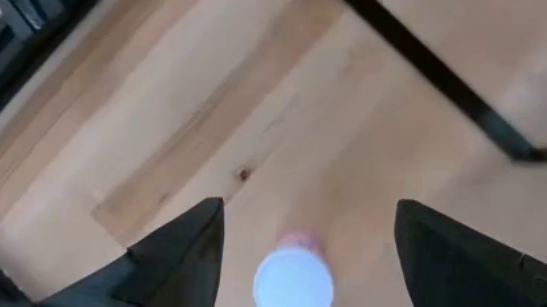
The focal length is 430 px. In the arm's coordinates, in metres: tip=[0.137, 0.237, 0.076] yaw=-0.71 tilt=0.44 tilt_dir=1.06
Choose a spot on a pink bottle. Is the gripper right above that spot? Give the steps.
Pink bottle: pixel (292, 288)
Where the gripper would land: (319, 201)
Gap right in the image ~ -0.009 m
Gap up in the image ~ -0.025 m
Image right, in the arm's axes = (cos(yaw), sin(yaw)) = (cos(-0.71), sin(-0.71)) = (0.758, -0.652)
Image up, in the arm's axes = (-sin(yaw), cos(yaw)) = (0.652, 0.758)
Move = gap right * image right + gap up * image up = -0.009 * (0.758, -0.652) + (-0.025) * (0.652, 0.758) = (-0.023, -0.013) m
Target = tip + move = (0.137, 0.237) + (-0.023, -0.013) = (0.114, 0.224) m
Length of the move = sqrt((-0.023)**2 + (-0.013)**2) = 0.026 m
Lined up (within 0.02 m)? 0.026 >= 0.02, so no
